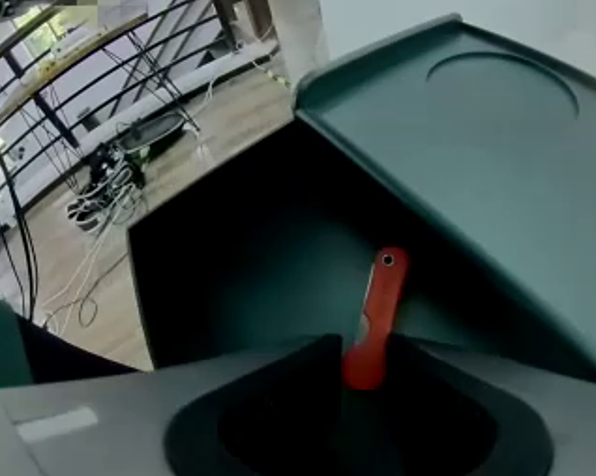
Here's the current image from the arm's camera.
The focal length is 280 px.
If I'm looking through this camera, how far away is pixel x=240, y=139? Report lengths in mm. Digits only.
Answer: 1393
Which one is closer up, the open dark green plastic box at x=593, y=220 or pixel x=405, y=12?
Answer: open dark green plastic box at x=593, y=220
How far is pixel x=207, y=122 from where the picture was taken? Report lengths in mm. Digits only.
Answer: 1506
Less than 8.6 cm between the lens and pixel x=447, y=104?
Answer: No
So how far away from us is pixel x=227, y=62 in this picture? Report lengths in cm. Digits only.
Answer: 178.5
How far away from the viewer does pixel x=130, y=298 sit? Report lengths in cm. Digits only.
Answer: 109.9
